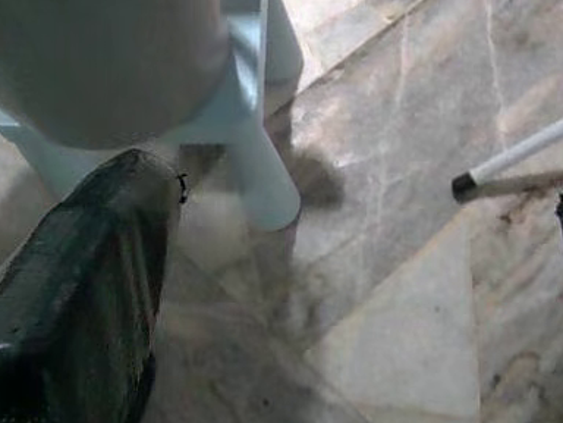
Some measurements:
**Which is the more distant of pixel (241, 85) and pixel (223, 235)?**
pixel (223, 235)

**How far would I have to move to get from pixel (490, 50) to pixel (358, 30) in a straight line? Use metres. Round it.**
approximately 0.21 m

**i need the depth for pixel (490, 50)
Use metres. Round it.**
approximately 0.91 m

